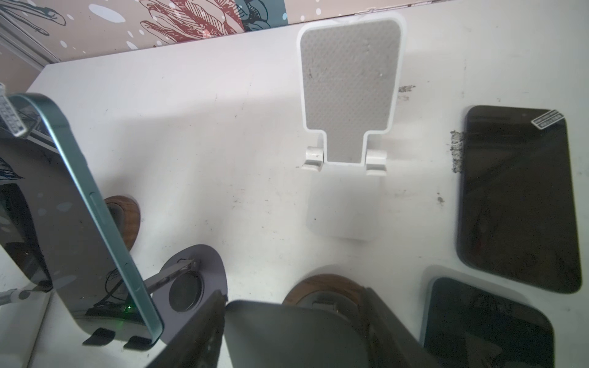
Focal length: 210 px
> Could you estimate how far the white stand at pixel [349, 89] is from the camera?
The camera is 14.2 cm from the white stand at pixel [349, 89].
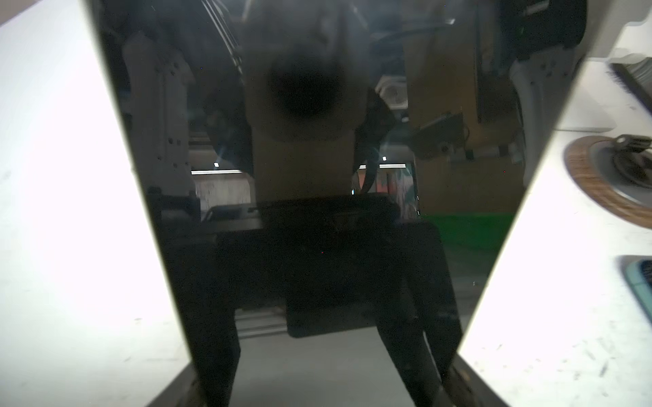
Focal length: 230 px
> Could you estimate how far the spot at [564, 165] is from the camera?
The camera is 21.4 cm from the spot at [564, 165].
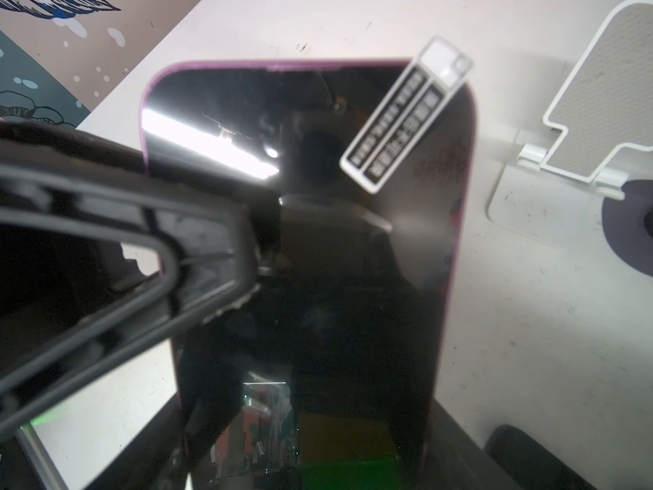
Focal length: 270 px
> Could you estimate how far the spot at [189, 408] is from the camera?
The camera is 7.4 cm from the spot at [189, 408].
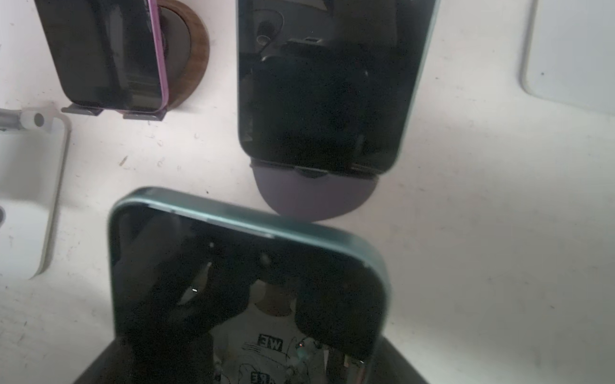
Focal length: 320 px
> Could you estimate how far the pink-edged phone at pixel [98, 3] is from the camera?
The camera is 15.1 cm from the pink-edged phone at pixel [98, 3].
